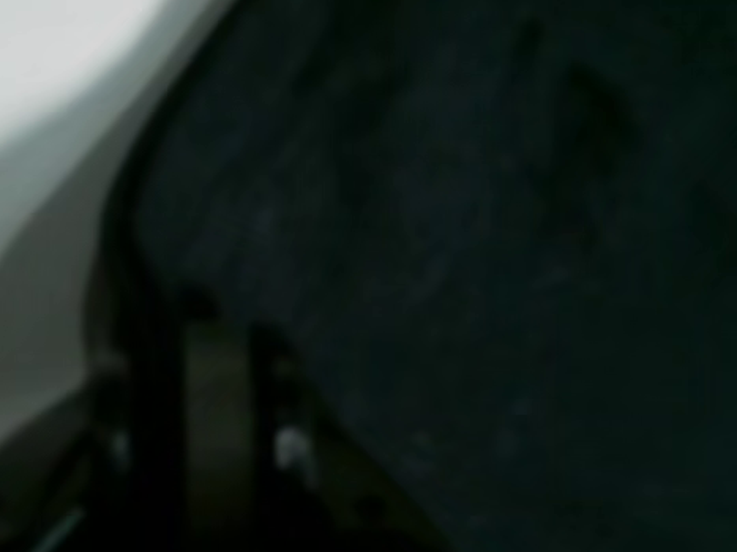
Quick one: depth of the surface at column 14, row 95, in inches? Just the number. -> 5
How much more distant from the viewpoint is the surface at column 736, row 320 than the surface at column 177, row 142, in inches? Just the number. -> 2
How far from the camera would you say the surface at column 46, row 283 is, in inches? Just the number. -> 5
For this image, determine the depth of the surface at column 166, row 286. I need it in inches. Just the number. -> 5
The surface at column 680, row 484 — depth, in inches? Just the number. -> 6
